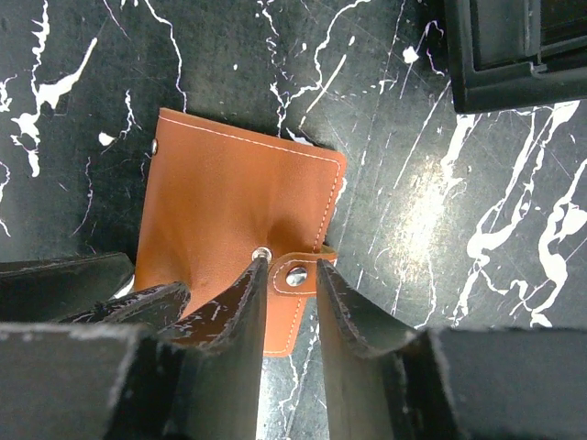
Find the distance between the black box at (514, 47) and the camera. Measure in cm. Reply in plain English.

Along the camera's viewing axis, the black box at (514, 47) is 11.8cm out.

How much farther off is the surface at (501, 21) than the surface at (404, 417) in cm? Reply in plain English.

How much farther the surface at (501, 21) is than the surface at (404, 417) from the camera: 7.3cm.

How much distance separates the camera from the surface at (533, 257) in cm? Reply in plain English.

The z-distance from the camera to the surface at (533, 257) is 19.2cm.

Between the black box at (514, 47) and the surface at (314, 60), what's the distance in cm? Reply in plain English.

distance from the black box at (514, 47) to the surface at (314, 60) is roughly 7.4cm

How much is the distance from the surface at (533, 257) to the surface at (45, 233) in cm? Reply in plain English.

The estimated distance from the surface at (45, 233) to the surface at (533, 257) is 24.5cm.

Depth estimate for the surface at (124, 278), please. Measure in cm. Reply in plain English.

Along the camera's viewing axis, the surface at (124, 278) is 16.4cm out.

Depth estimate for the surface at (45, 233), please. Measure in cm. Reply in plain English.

From the viewpoint of this photo, the surface at (45, 233) is 16.3cm away.

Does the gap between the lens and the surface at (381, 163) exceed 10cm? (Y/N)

Y

